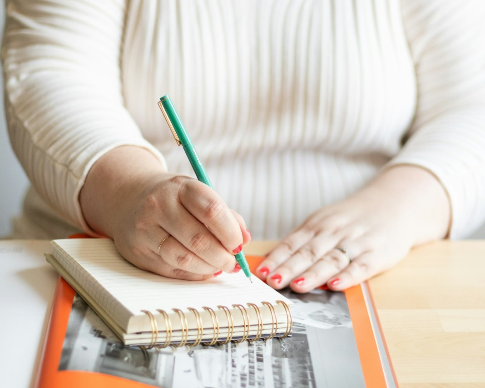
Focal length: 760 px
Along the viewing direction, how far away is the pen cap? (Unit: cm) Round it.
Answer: 49cm
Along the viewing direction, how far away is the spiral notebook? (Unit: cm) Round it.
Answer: 46cm
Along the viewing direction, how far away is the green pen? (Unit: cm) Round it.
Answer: 50cm
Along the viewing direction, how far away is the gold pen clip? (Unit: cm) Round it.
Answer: 50cm
